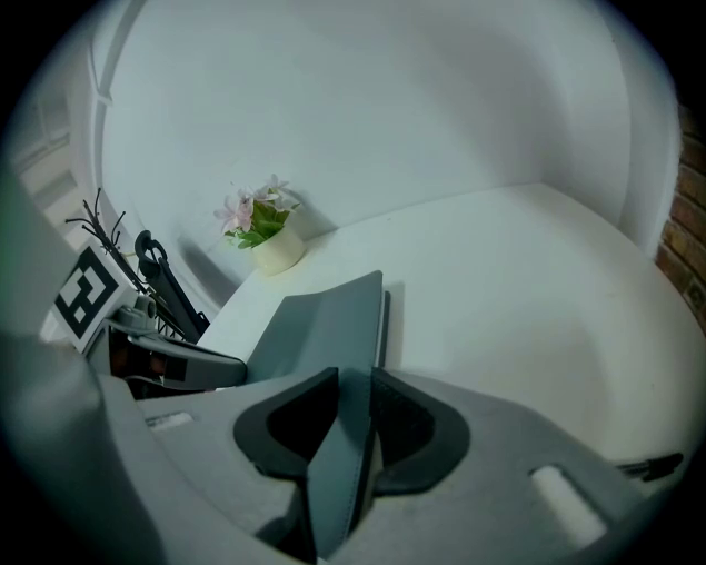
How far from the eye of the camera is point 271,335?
0.178 m

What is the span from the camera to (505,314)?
107 millimetres

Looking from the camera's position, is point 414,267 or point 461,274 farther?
point 414,267

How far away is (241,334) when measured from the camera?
247 mm

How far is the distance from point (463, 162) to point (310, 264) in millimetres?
374

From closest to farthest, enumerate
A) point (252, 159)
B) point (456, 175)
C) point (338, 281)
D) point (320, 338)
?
point (320, 338) → point (338, 281) → point (456, 175) → point (252, 159)

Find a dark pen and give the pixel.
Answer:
(648, 467)

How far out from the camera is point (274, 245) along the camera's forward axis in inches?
13.31

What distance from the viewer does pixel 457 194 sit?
30.2 cm

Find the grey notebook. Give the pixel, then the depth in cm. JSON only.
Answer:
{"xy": [321, 323], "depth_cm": 15.6}

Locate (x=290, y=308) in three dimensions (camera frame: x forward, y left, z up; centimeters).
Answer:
(19.9, 7.7, -3.2)

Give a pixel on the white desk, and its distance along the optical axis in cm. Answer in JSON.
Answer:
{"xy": [508, 289], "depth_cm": 11.9}

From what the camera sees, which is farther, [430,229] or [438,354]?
[430,229]

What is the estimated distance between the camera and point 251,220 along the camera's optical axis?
0.949ft

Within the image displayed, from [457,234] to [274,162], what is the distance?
0.431 m

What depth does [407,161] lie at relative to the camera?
29.0 cm

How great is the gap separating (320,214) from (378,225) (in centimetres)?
16.6

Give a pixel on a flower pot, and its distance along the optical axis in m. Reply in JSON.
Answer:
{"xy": [274, 246], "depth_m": 0.339}

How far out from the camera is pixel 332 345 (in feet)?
0.449

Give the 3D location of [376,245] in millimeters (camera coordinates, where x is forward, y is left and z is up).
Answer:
(277, -39, 63)

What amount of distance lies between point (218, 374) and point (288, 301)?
119 mm
